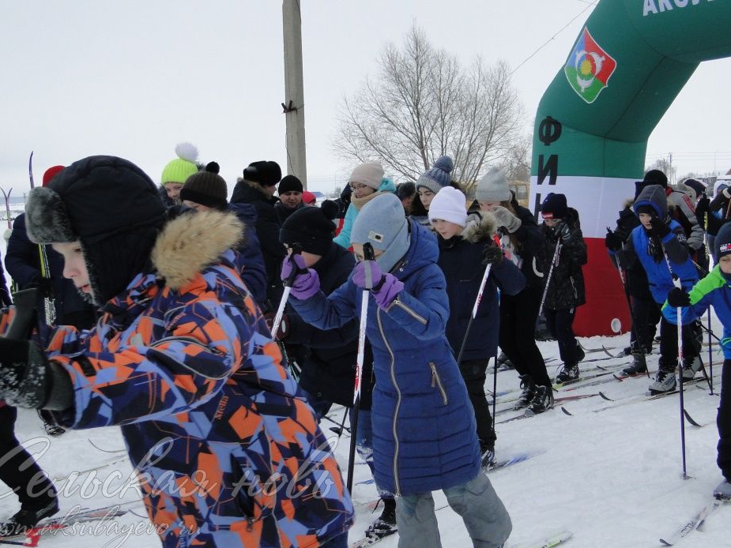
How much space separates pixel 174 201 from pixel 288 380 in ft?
11.8

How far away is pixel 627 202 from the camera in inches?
264

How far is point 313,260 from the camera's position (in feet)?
11.3

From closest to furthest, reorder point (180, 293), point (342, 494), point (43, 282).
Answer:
point (180, 293) < point (342, 494) < point (43, 282)

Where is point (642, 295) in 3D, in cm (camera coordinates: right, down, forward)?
(260, 20, 627)

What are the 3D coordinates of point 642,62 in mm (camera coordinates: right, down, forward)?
(2821, -2156, 6785)

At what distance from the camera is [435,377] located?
274cm

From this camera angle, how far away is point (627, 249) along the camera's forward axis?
5.94 metres

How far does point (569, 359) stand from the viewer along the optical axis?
614 cm

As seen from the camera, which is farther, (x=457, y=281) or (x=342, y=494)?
(x=457, y=281)

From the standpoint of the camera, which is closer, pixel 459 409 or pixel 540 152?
pixel 459 409

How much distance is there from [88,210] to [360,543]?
2504mm

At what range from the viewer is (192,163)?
538 cm

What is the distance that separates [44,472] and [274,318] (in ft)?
6.13

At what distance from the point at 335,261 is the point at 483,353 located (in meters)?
1.28

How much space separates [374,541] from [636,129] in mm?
5911

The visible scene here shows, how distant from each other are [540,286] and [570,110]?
2961 millimetres

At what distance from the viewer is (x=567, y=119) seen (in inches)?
303

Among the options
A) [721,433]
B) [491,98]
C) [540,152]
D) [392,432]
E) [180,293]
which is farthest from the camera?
[491,98]

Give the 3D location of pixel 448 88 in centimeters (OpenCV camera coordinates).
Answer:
(309, -692, 2478)

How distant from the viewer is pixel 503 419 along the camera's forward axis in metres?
5.23

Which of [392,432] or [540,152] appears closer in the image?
[392,432]

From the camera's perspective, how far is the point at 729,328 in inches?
148
